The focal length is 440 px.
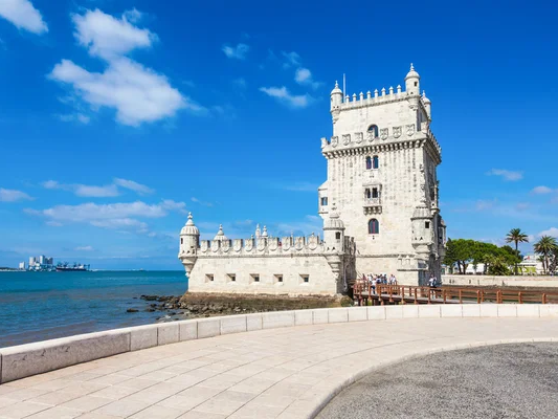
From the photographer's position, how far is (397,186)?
122 ft

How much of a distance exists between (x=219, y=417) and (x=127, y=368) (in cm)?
318

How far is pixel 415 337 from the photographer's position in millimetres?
12700

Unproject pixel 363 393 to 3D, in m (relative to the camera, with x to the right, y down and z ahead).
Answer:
(1.52, 3.29, 7.84)

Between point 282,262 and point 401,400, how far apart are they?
98.3 feet

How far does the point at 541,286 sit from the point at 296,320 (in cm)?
5302

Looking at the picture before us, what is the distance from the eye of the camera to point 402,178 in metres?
37.2

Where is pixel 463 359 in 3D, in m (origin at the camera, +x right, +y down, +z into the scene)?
(4.38, 3.58, 10.47)

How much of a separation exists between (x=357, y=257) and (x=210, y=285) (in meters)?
13.6

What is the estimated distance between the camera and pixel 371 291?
109ft

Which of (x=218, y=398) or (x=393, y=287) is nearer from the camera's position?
(x=218, y=398)

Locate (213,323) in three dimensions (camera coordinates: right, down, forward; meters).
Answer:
(-1.82, 3.13, 11.96)

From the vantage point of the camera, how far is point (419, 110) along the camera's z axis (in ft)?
127

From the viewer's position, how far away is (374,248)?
37.8 meters

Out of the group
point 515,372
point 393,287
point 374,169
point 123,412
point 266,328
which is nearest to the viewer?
point 123,412

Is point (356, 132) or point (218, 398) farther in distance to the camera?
point (356, 132)

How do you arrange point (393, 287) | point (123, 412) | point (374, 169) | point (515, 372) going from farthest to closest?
point (374, 169)
point (393, 287)
point (515, 372)
point (123, 412)

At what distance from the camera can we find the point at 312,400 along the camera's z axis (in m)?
6.79

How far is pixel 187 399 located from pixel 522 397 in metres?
5.79

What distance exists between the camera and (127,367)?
8.37 m

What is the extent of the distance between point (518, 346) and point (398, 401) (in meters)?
6.66

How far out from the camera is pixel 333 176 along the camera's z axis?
40.0 meters

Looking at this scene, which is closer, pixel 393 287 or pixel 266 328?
pixel 266 328
